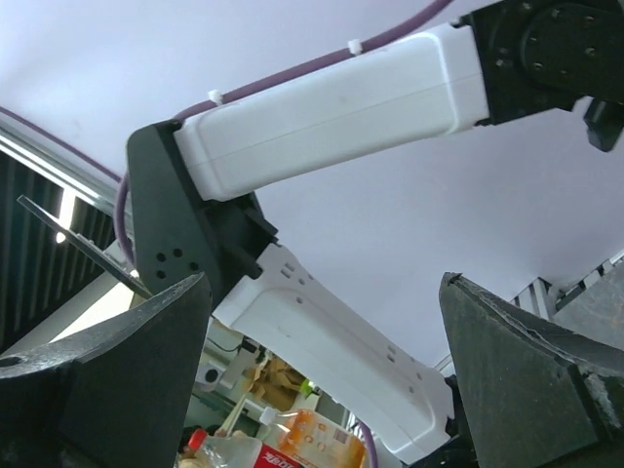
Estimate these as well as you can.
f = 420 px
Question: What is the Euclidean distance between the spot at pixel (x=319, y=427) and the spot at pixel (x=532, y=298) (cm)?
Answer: 44.3 cm

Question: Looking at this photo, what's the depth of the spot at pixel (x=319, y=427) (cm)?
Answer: 77.1 cm

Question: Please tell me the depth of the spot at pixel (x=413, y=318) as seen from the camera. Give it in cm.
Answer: 68.9 cm

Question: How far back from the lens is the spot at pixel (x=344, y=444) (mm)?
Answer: 768 mm

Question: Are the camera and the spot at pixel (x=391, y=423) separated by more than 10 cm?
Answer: Yep

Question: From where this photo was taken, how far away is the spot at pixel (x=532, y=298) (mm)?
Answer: 570 mm

